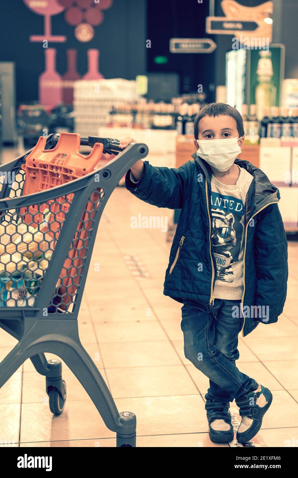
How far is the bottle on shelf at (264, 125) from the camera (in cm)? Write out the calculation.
Endpoints: (266, 105), (262, 137)
Physical size ≈ 34.6 cm
Size in pixels = sqrt((266 - 262)^2 + (137 - 105)^2) = 32 px
Focal length ≈ 600 px
Distance from the camera = focal length * physical size / size in pixels = 600 * 34.6 / 32 = 648.8 cm
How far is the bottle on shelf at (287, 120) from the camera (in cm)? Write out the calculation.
Endpoints: (288, 108), (286, 137)
Physical size ≈ 31.8 cm
Size in pixels = sqrt((288 - 286)^2 + (137 - 108)^2) = 29 px
Distance from the camera = focal length * physical size / size in pixels = 600 * 31.8 / 29 = 657.9 cm
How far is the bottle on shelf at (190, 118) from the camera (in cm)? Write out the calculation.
Endpoints: (190, 105), (189, 135)
Physical size ≈ 32.2 cm
Size in pixels = sqrt((190 - 189)^2 + (135 - 105)^2) = 30 px
Distance from the camera = focal length * physical size / size in pixels = 600 * 32.2 / 30 = 644.0 cm
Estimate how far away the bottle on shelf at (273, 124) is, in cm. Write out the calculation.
Endpoints: (273, 107), (271, 138)
Physical size ≈ 33.3 cm
Size in pixels = sqrt((273 - 271)^2 + (138 - 107)^2) = 31 px
Distance from the camera = focal length * physical size / size in pixels = 600 * 33.3 / 31 = 644.5 cm
